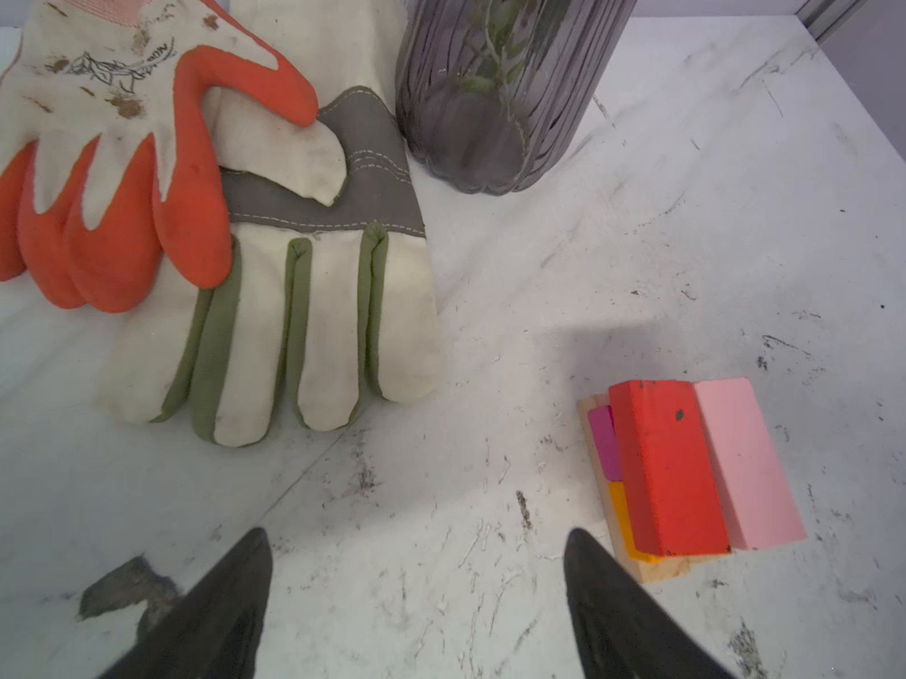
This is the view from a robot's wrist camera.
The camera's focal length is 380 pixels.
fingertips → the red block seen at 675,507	10.4 cm.
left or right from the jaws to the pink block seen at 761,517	Right.
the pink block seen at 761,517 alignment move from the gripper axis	Right 13.0 cm, down 3.5 cm.
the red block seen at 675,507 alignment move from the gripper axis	Right 9.4 cm, down 2.8 cm.
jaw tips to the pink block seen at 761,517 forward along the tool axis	3.7 cm.
